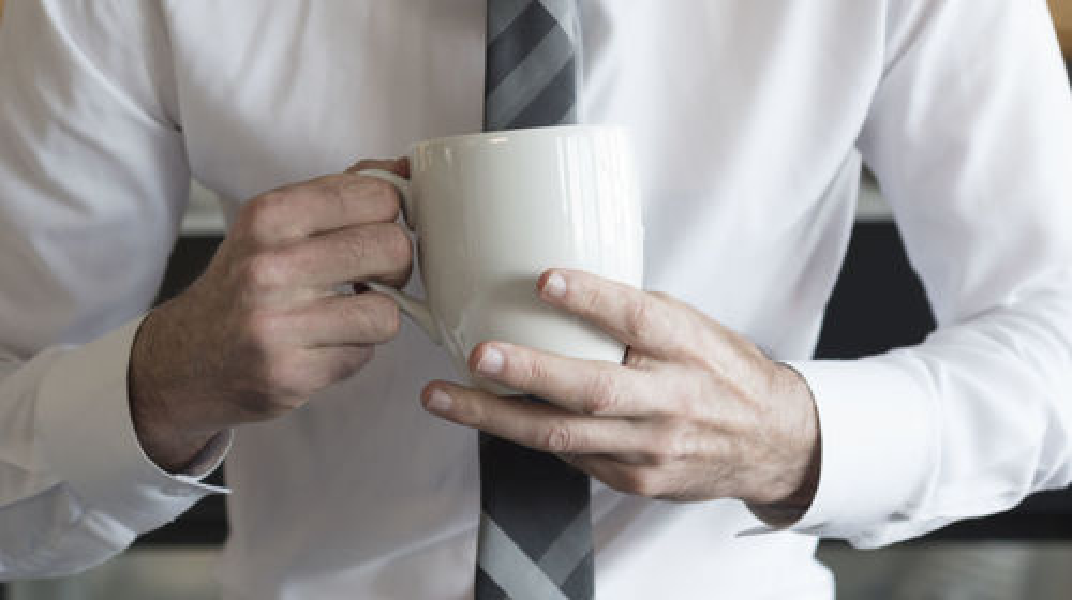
The point at x=614, y=193 and the white ceramic mug at x=517, y=234 sit about 4.7 centimeters from each other.
By my estimate, the white ceramic mug is 79.3 centimeters from the camera.
Looking at the point at x=114, y=163 and the point at x=584, y=429, the one further back is the point at x=114, y=163.
The camera sees the point at x=614, y=193 at a depth of 80.0 centimeters.
The distance of the point at x=584, y=429 from the point at x=114, y=163 is about 41.4 centimeters.
